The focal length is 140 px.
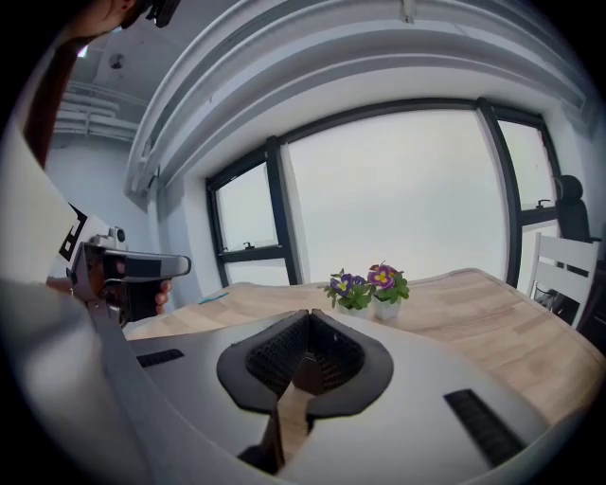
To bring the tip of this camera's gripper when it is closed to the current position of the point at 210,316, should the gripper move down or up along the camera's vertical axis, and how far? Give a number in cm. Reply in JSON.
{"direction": "down", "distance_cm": 25.7}

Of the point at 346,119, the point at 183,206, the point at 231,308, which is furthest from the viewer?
the point at 183,206

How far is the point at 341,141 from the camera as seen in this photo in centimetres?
86.2

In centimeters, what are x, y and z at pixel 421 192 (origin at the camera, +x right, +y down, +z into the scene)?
(69.4, -30.2, 72.3)

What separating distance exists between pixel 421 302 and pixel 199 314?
0.846 meters

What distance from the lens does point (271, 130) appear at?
0.871m

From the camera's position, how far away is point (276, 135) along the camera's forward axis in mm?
954

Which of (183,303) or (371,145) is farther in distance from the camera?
(183,303)

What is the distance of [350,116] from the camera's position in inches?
29.76

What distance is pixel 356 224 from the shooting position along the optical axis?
909 mm

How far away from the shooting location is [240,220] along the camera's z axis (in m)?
1.268

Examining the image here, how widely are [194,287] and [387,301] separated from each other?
1.680 metres

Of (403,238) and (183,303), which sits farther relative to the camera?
(183,303)

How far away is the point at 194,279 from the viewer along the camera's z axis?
1.180 m

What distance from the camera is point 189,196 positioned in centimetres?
114.7

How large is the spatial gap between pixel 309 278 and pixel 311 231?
364 millimetres

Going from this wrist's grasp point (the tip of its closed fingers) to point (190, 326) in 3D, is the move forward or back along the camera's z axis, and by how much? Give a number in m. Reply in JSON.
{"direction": "forward", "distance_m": 0.296}

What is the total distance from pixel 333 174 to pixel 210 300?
42.42 inches

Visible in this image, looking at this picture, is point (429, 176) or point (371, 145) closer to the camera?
point (429, 176)

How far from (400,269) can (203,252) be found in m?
1.717

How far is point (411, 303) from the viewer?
36.5 cm

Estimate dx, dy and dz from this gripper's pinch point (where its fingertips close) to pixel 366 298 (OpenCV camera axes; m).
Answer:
(0.142, 0.082, 0.204)

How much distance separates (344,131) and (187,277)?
197.6cm

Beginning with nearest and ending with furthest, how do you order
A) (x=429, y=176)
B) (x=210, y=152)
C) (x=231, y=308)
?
(x=231, y=308)
(x=429, y=176)
(x=210, y=152)

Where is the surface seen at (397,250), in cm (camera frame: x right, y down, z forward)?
(56.2, 5.7, 83.0)

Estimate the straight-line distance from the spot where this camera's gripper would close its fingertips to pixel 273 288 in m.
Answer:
0.682

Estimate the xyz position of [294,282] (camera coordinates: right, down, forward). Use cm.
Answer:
(-11.3, 30.4, 102.8)
